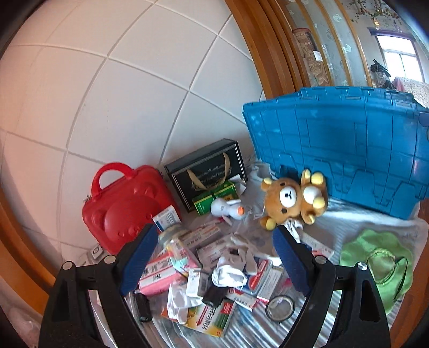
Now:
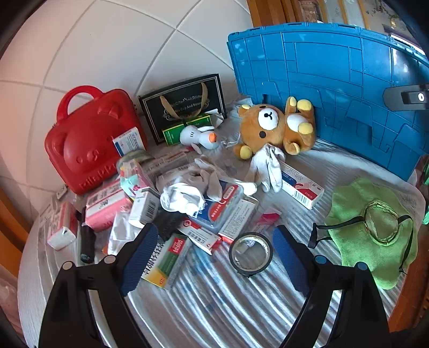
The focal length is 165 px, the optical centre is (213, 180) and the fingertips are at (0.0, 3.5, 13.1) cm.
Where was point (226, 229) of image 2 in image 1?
[262, 293]
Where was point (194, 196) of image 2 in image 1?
[238, 275]
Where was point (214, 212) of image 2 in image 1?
[252, 282]
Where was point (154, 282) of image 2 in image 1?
[212, 334]
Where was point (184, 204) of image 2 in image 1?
[232, 282]
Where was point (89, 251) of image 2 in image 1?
[147, 314]
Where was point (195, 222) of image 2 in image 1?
[238, 290]
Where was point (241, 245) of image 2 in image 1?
[273, 303]
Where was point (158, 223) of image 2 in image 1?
[210, 293]
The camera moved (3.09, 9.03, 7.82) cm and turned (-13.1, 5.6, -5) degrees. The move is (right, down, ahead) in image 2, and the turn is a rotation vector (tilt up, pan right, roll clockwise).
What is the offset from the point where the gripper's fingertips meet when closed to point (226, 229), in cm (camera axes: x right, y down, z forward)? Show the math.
Same point in image 1: (262, 293)
Lens distortion: too large to triangulate
Estimated depth ≈ 22.2 cm
Right of the camera ≈ 1.9 cm
Down from the camera ≈ 6.8 cm
From the fingertips = (right, down, depth) - fingertips = (1.9, 6.8, 22.2) - (0.0, 3.5, 13.1) = (1.9, 3.3, 9.1) cm
Would the fingertips close on that exact spot? no
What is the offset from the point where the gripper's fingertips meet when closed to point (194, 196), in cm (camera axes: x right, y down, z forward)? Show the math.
Same point in image 1: (238, 275)
Lens distortion: too large to triangulate
Estimated depth ≈ 22.4 cm
Right of the camera = (x - centre x) × depth / focal length = (194 - 213) × 22.4 / 165 = -2.6 cm
Down from the camera = (y - centre y) × depth / focal length = (196 - 180) × 22.4 / 165 = 2.2 cm
From the fingertips = (right, down, depth) - fingertips = (-2.6, 2.2, 22.4) - (0.0, 3.5, 13.1) = (-2.6, -1.3, 9.3) cm
Would the fingertips close on that exact spot? no
